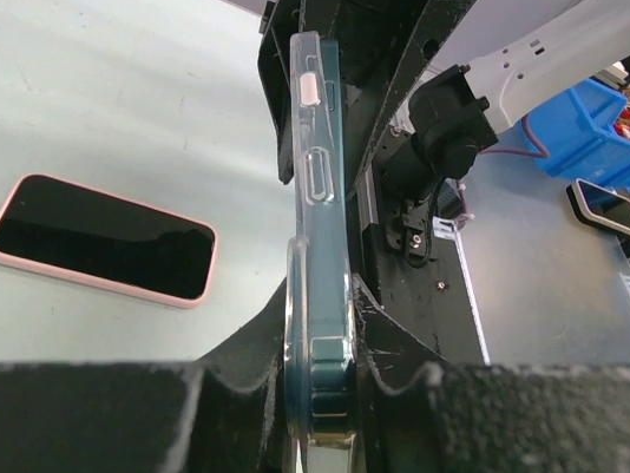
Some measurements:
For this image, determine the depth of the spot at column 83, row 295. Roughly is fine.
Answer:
Estimated at 0.33 metres.
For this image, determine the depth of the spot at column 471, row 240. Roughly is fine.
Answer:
Estimated at 0.57 metres.
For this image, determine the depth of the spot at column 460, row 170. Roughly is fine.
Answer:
Estimated at 0.46 metres.
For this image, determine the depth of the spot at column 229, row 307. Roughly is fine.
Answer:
Estimated at 0.37 metres.
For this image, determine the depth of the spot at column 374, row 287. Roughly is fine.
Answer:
Estimated at 0.46 metres.
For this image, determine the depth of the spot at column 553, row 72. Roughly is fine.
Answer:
Estimated at 0.40 metres.
